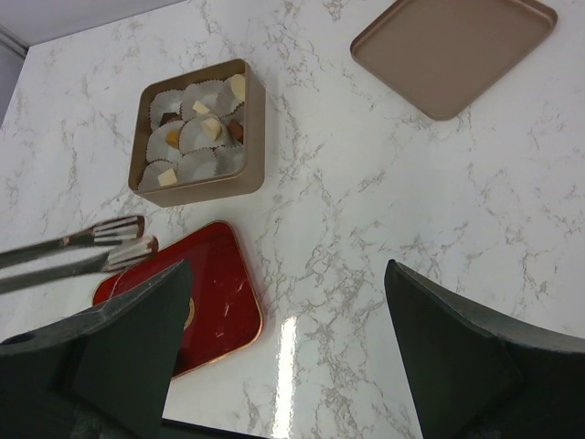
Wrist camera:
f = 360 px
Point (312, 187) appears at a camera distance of 46 centimeters.
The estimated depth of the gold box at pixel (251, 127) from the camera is 47 centimeters.
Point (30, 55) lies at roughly 82 centimeters from the camera.
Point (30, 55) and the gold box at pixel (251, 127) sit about 70 centimeters from each other.
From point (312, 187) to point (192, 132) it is 21 centimeters.
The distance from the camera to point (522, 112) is 40 centimeters.
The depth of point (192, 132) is 53 centimeters.
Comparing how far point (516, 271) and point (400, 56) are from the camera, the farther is point (400, 56).
